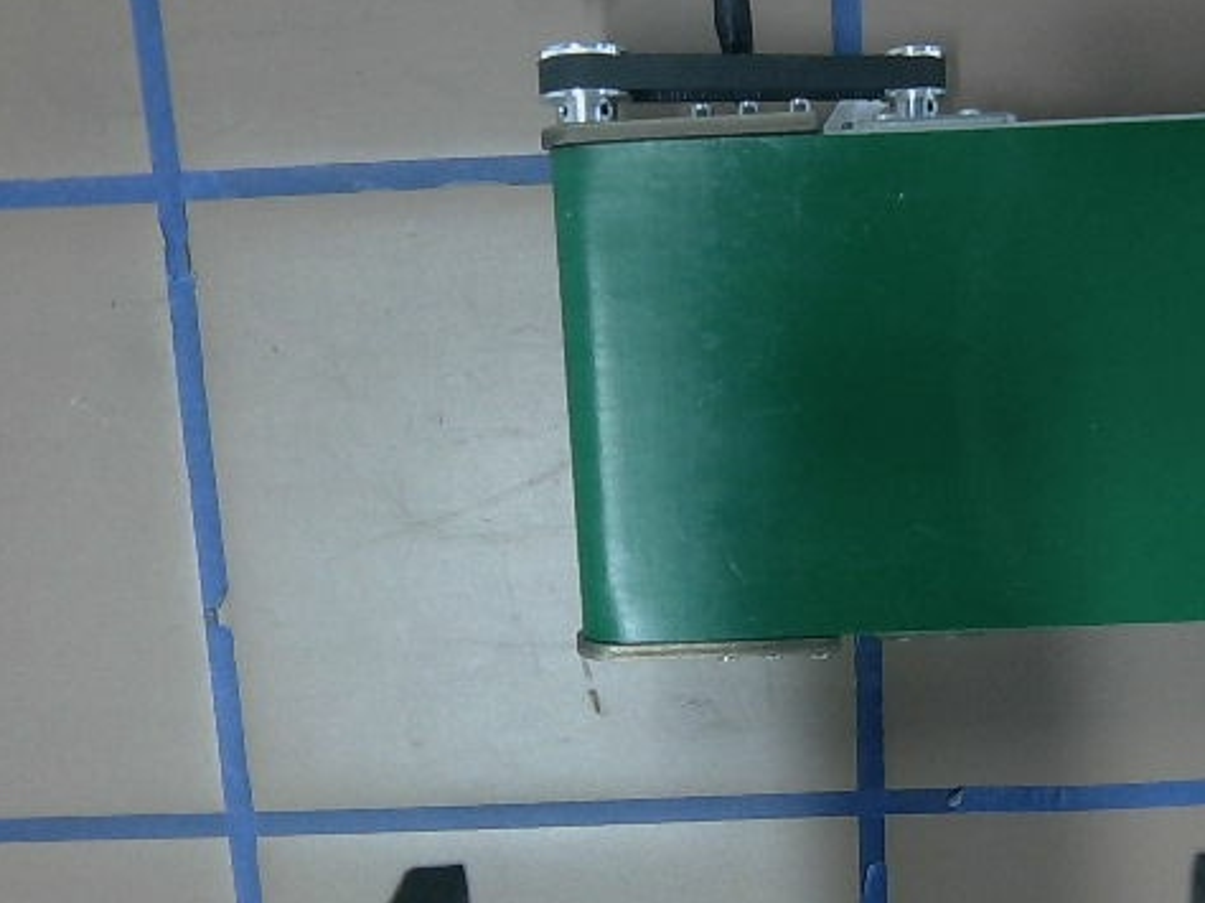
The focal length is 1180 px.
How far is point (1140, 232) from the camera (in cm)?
34.3
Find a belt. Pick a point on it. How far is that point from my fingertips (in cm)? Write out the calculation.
Where the fingertips would meet: at (820, 885), depth ≈ 16.0 cm
Belt: at (1051, 359), depth ≈ 34.8 cm
Ahead = object depth - fingertip depth = 34.8 - 16.0 = 18.8 cm
Right of the fingertips ≈ 8.3 cm
Down from the fingertips ≈ -8.8 cm
Straight-line distance = sqrt(ahead^2 + right^2 + down^2) = sqrt(18.8^2 + 8.3^2 + (-8.8)^2) = 22.4 cm
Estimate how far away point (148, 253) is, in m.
0.41
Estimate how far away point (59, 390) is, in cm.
42.4
